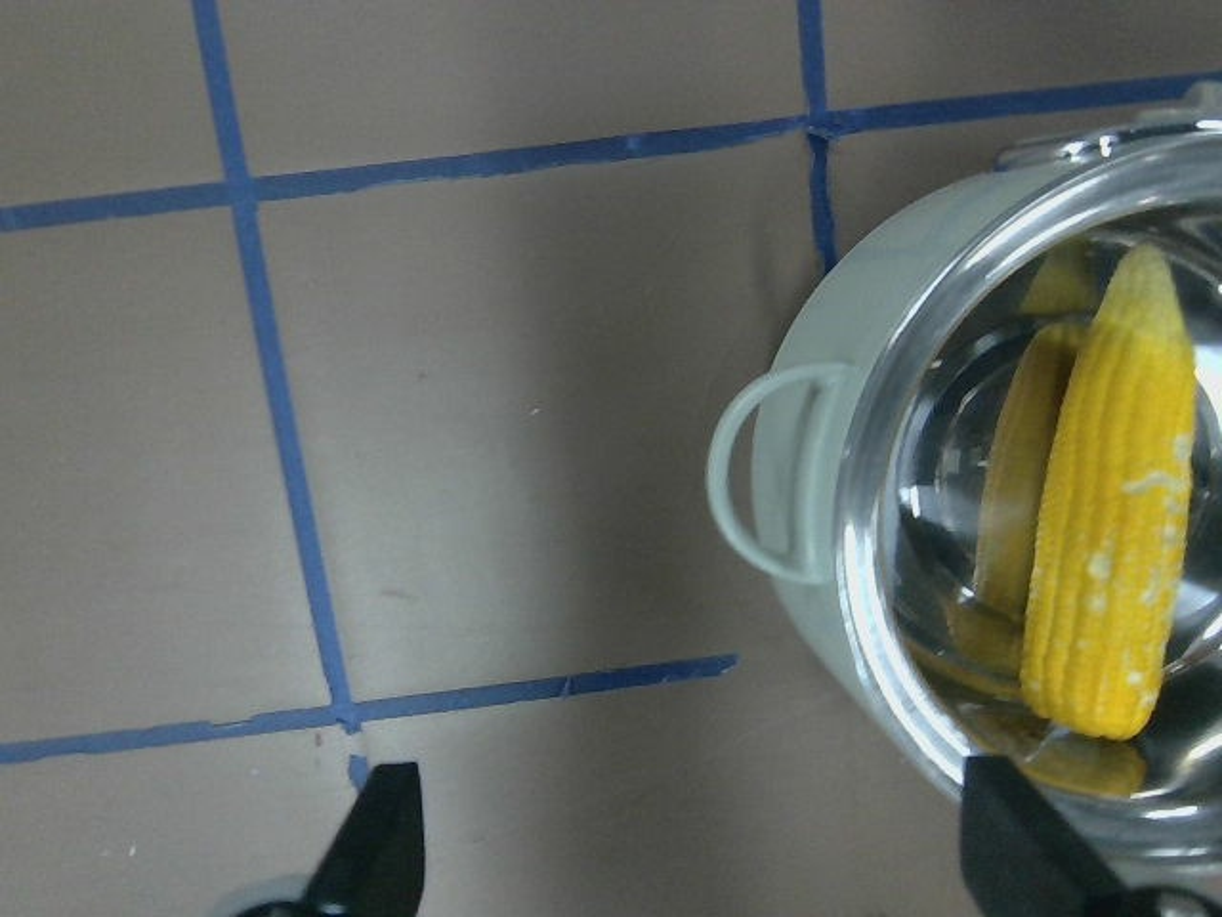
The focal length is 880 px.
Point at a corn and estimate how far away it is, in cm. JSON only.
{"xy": [1114, 505], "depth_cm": 32.5}
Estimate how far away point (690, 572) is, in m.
0.41
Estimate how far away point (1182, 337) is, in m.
0.32
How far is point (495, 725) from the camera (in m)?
0.41
